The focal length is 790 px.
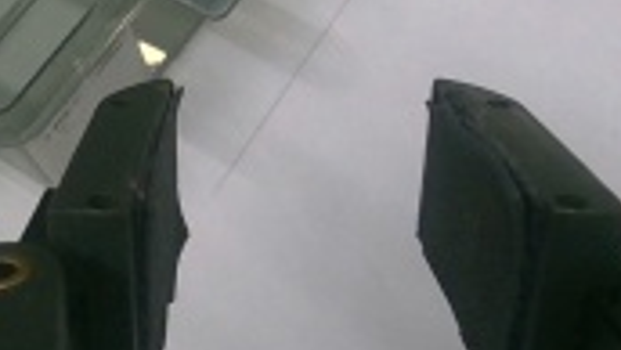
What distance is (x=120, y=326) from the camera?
0.080 meters

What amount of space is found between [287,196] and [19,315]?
11.4 cm

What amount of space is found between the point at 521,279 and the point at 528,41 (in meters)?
0.123

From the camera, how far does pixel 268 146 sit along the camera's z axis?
0.184 m

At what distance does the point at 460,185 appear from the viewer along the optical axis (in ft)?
0.318

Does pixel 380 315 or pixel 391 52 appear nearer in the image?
pixel 380 315

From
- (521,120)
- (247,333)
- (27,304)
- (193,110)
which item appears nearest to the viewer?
(27,304)

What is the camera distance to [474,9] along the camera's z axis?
0.197m

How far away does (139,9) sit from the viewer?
160 mm

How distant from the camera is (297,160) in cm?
18.2

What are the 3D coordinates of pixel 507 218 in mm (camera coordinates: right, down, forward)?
(20, 4, 84)

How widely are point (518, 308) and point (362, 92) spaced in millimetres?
112

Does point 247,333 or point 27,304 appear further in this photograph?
point 247,333

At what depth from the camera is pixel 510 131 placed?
0.092m

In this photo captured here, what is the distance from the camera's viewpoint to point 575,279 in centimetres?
7.9

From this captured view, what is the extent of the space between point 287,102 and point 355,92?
1.7 centimetres

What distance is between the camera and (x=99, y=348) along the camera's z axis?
80 mm

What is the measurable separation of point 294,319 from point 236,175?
36mm

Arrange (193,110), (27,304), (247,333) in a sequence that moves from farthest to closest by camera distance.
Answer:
(193,110) → (247,333) → (27,304)

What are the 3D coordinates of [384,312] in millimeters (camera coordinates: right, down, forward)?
(15, 28, 167)

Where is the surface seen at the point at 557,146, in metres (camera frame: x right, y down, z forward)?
(0.027, -0.003, 0.089)

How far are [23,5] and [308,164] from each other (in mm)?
90

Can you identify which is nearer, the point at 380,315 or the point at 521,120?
the point at 521,120
